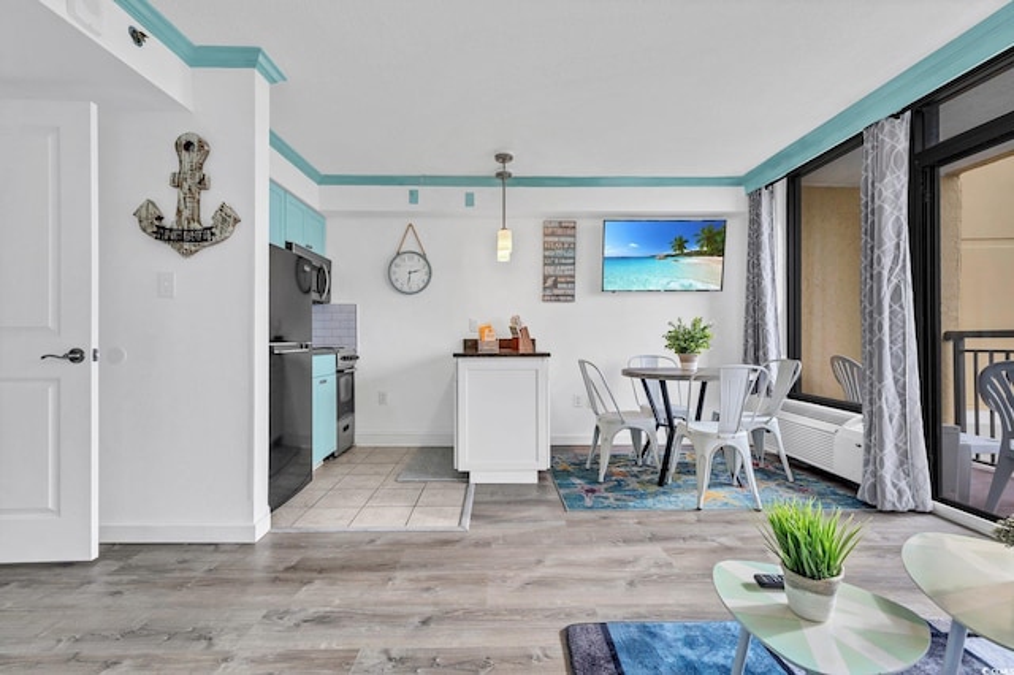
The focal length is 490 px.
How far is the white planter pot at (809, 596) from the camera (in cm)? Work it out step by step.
Edge pixels: (782, 577), (843, 577)
True size ≈ 14.4 cm
Size in the image = 843 - 782 = 61 px
Distance = focal length × true size / size in the image = 490 × 14.4 / 61 = 115.7 cm
